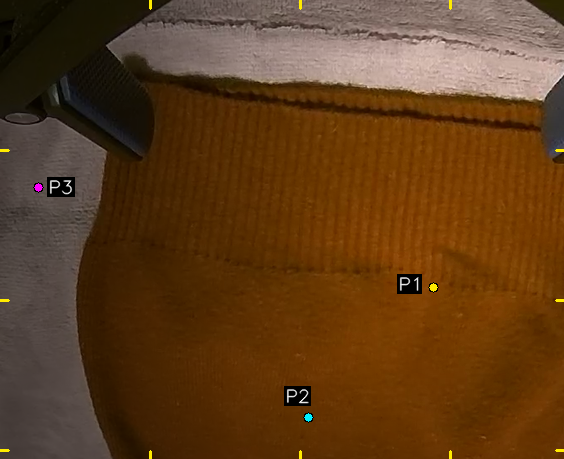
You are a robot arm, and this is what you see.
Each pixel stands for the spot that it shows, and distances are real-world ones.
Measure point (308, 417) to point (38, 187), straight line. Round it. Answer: The estimated distance from point (38, 187) to point (308, 417) is 16 cm.
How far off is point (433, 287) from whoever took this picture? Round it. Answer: From the viewpoint of this photo, point (433, 287) is 25 cm away.
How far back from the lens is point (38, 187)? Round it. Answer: Point (38, 187) lies at roughly 26 cm from the camera.
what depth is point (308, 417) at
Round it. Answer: The camera is separated from point (308, 417) by 28 cm.
